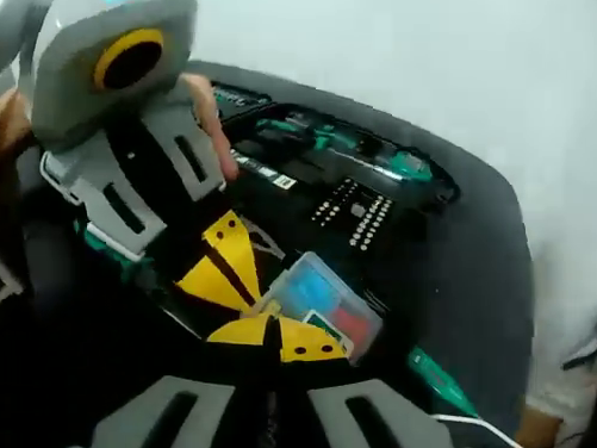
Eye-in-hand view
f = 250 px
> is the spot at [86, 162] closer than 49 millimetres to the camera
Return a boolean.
False
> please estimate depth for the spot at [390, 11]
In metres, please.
0.384 metres.
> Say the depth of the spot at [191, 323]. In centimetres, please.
13.1 centimetres.
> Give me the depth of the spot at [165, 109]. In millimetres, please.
105 millimetres.
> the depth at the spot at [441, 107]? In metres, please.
0.462 metres.
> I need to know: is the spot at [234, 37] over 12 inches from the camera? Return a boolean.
True
